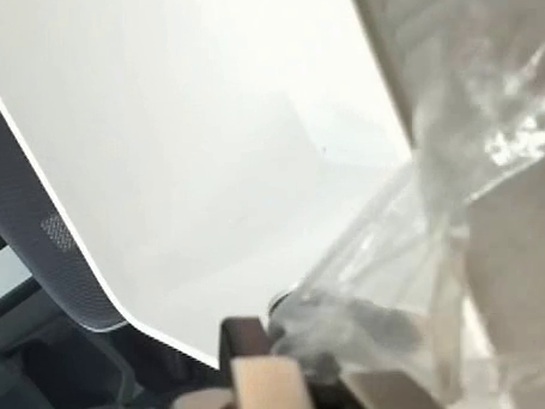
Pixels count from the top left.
Prompt: depth of pixel (x=25, y=0)
[A] 71.9cm
[B] 46.8cm
Response: B

Prompt: depth of pixel (x=52, y=5)
[A] 123.7cm
[B] 199.2cm
[C] 76.8cm
[D] 47.7cm
Response: D

Prompt: depth of pixel (x=284, y=124)
[A] 55.4cm
[B] 570.3cm
[C] 262.1cm
[D] 120.4cm
Response: A

Prompt: depth of pixel (x=312, y=46)
[A] 95.9cm
[B] 50.1cm
Response: B

Prompt: depth of pixel (x=176, y=192)
[A] 54.1cm
[B] 91.4cm
Response: A

Prompt: depth of pixel (x=209, y=299)
[A] 32.3cm
[B] 48.1cm
Response: B

Prompt: Report the depth value at pixel (x=86, y=140).
[A] 107.4cm
[B] 11.0cm
[C] 50.2cm
[D] 23.5cm
Response: C

